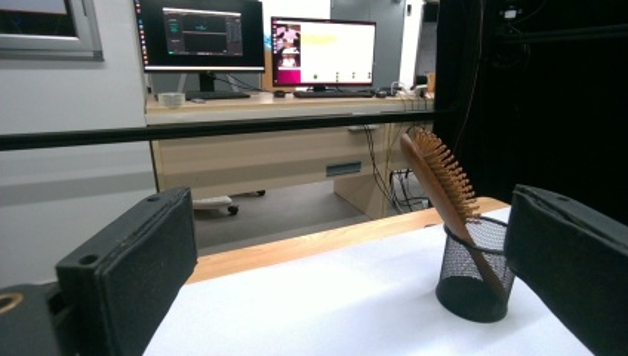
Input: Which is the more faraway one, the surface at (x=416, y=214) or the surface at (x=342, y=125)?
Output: the surface at (x=342, y=125)
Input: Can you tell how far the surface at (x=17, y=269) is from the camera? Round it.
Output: 1.2 m
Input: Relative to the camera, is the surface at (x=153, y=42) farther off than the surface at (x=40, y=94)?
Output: yes
